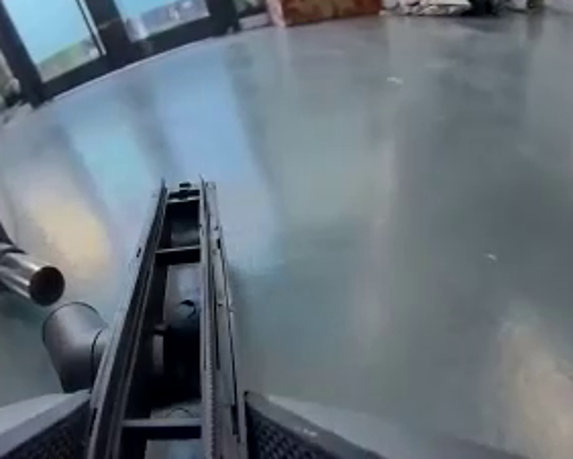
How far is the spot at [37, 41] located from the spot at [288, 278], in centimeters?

approximately 259.9 centimeters

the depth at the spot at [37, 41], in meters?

approximately 1.575 meters

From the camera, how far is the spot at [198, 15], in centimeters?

approximately 184.3 centimeters

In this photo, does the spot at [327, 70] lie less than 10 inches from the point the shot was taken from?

nope

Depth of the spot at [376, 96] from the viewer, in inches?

approximately 21.9 inches

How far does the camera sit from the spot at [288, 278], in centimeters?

approximately 25.6 centimeters

